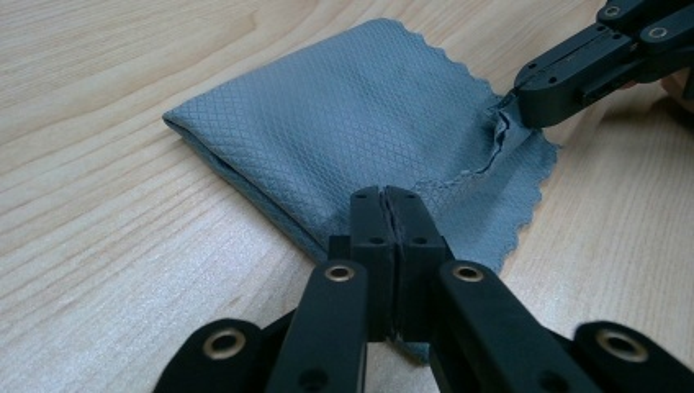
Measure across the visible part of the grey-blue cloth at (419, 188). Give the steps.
Physical span ≈ 11.6 cm
Edges: (277, 60), (501, 262)
Span in pixels = √((501 − 277)² + (262 − 60)²) = 302 px
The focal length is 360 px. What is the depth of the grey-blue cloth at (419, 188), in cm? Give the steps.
Distance from the camera = focal length × physical span / span in pixels = 360 × 11.6 / 302 = 13.8 cm
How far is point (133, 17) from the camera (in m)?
0.172
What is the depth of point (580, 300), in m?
0.122
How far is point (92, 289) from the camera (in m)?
0.099
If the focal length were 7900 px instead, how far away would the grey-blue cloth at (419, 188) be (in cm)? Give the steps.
Distance from the camera = focal length × physical span / span in pixels = 7900 × 11.6 / 302 = 303.4 cm
